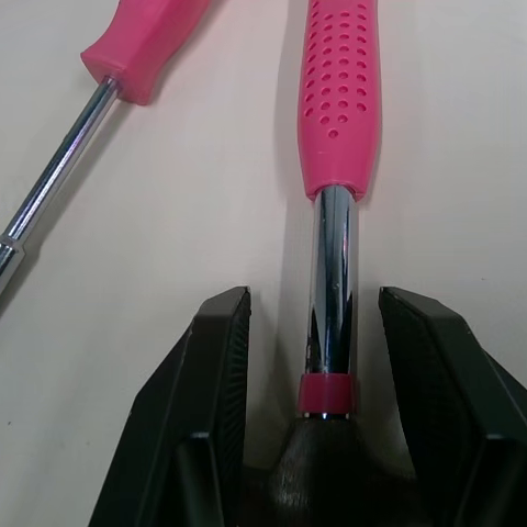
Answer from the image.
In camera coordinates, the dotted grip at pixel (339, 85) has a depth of 4.1 in.
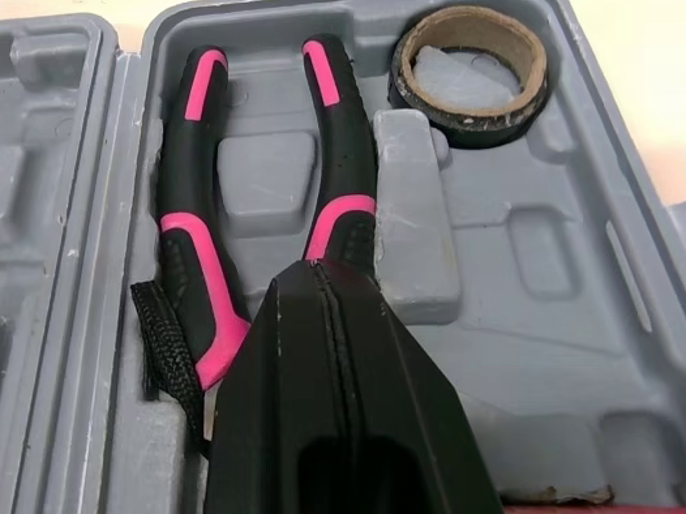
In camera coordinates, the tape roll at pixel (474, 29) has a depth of 5.4 in.
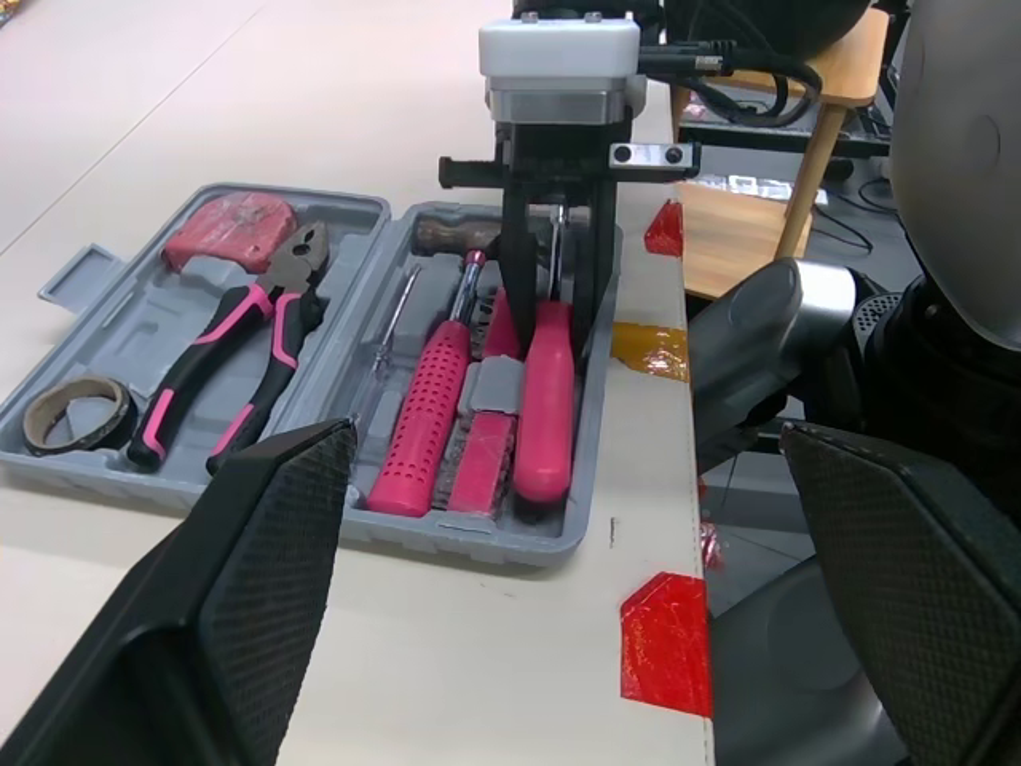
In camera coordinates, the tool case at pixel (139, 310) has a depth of 12.6 in.
